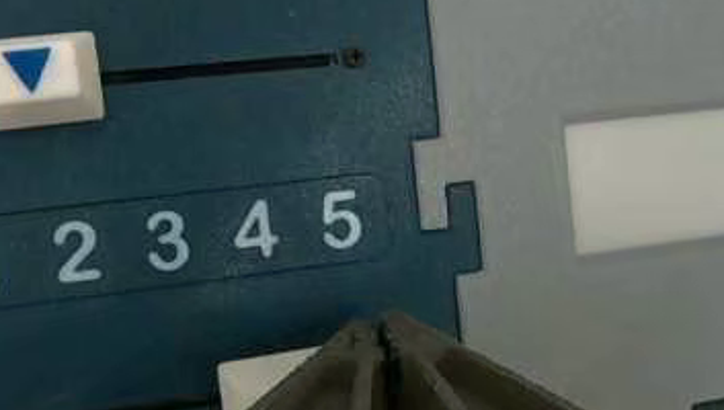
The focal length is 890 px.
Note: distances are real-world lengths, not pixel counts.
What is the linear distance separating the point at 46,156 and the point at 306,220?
0.144 feet

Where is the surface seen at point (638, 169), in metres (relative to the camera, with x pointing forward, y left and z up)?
(0.169, -0.052, 0.007)

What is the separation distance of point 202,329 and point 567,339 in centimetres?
6.7

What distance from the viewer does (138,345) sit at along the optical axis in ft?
0.477

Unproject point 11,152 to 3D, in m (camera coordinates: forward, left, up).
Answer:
(0.139, 0.056, 0.008)

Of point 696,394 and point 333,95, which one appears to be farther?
point 696,394

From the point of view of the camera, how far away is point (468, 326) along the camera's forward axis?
0.160m

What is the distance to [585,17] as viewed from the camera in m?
0.165

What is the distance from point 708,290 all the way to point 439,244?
5.5 cm

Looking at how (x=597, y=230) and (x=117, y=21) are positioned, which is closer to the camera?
(x=117, y=21)

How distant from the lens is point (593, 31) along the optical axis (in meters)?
0.166

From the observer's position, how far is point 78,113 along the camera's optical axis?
0.443 ft

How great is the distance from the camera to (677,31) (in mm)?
170

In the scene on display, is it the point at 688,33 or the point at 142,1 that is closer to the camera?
the point at 142,1

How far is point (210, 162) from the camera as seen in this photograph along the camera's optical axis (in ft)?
0.484

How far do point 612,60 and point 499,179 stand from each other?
32 mm

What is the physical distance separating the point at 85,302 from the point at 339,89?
56mm

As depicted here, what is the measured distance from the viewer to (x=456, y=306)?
160mm

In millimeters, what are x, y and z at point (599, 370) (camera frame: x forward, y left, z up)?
(168, -44, -31)

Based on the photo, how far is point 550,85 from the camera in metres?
0.164
